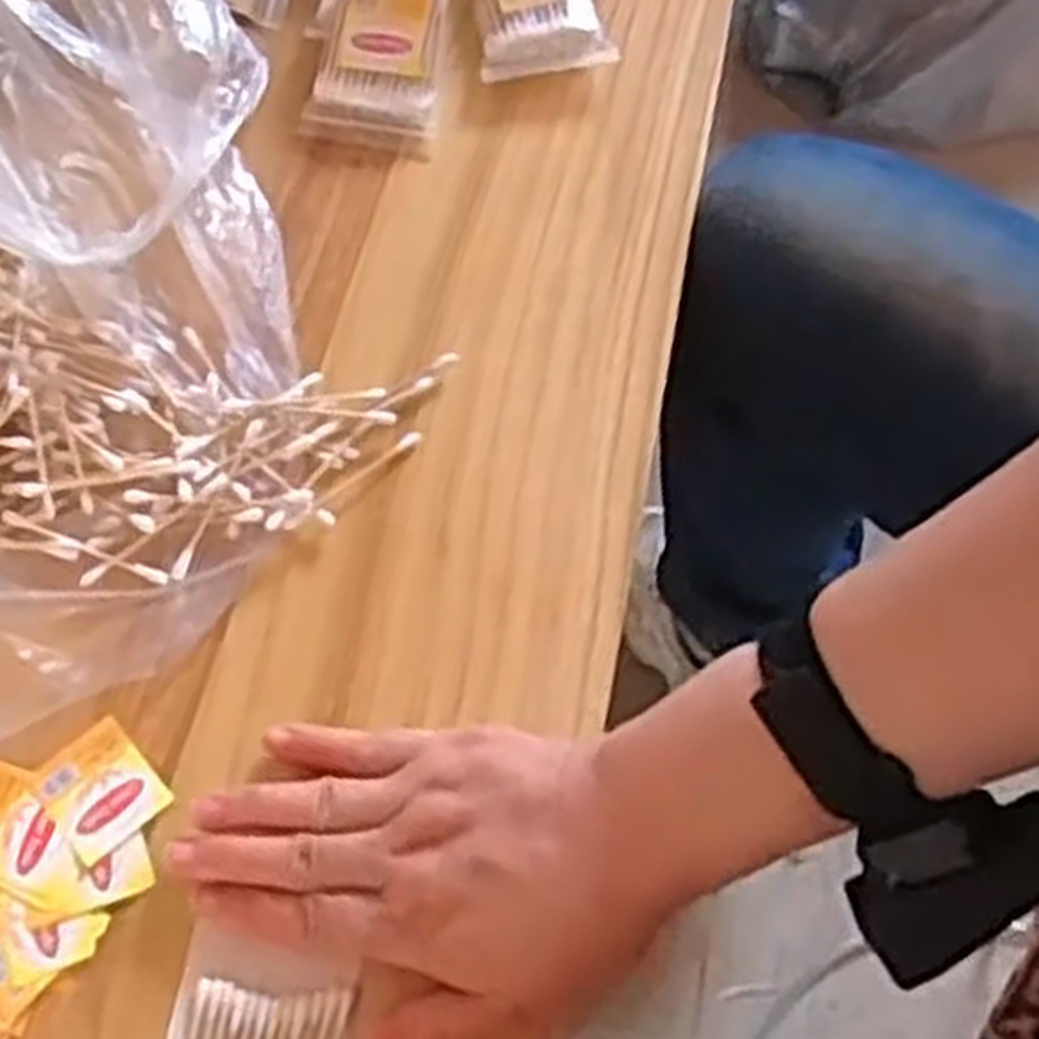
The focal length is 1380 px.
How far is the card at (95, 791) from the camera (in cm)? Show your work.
Edges: (69, 744), (139, 836)
True size ≈ 4.3 cm
Size in the image = √((139 - 69)² + (836 - 744)²) = 116 px
Depth = focal length · true size / size in the image = 1380 · 4.3 / 116 = 51.2 cm
